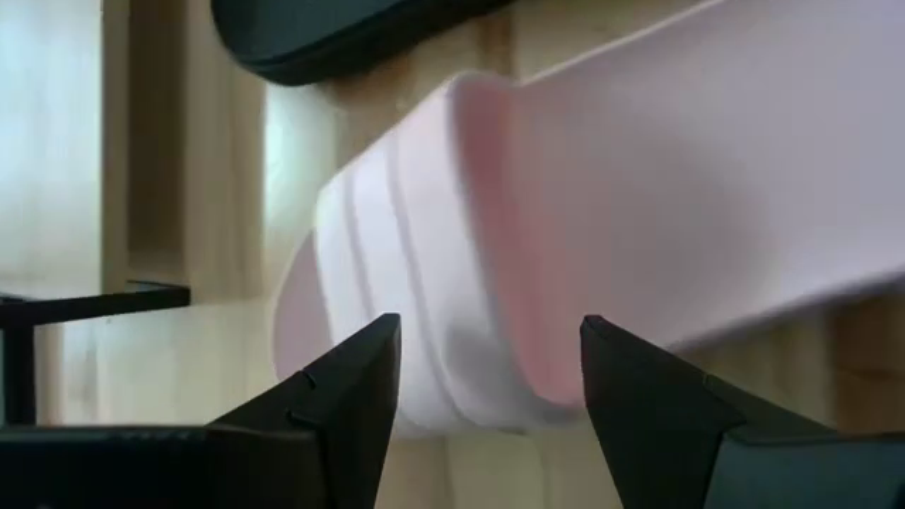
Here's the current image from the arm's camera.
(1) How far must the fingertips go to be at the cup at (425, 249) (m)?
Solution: Not in view
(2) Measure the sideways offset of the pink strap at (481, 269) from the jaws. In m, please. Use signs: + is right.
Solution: -0.003
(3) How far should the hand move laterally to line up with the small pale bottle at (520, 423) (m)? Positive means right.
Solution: Not in frame
